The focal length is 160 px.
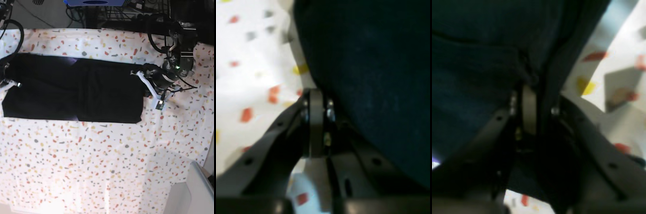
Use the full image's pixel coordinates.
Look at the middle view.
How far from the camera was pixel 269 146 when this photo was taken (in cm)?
7.1

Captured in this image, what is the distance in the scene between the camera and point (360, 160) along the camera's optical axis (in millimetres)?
66

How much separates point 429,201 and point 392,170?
22 millimetres

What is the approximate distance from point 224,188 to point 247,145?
66mm

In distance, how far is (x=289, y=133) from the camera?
3.24 inches

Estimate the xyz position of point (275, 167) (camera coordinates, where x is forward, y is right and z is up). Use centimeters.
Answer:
(7.2, -2.1, -2.8)

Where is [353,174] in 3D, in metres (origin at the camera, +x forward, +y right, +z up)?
(0.072, 0.013, -0.030)

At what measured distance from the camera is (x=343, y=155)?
0.085 meters

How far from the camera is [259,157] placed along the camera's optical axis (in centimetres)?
6.4

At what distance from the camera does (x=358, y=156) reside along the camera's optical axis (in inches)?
2.68

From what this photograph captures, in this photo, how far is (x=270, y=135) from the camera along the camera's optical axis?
0.078 metres

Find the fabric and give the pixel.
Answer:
(403, 74)

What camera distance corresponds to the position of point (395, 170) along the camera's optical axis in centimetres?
6.2
